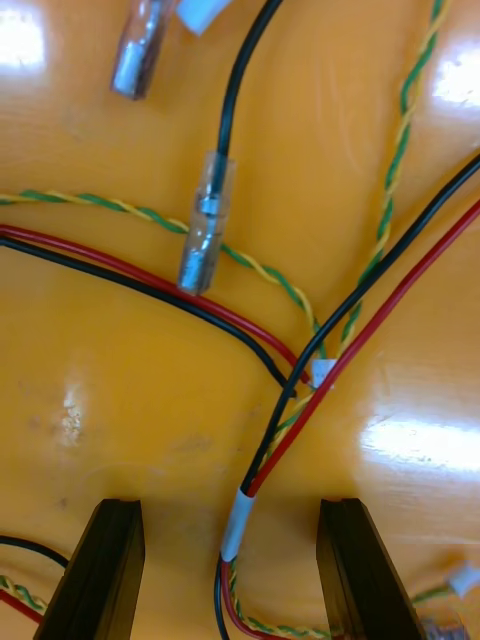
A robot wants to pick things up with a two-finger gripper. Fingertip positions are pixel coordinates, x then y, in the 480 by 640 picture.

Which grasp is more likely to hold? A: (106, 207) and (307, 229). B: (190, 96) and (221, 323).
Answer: A

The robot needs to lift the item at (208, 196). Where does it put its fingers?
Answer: [[154, 175], [275, 195]]

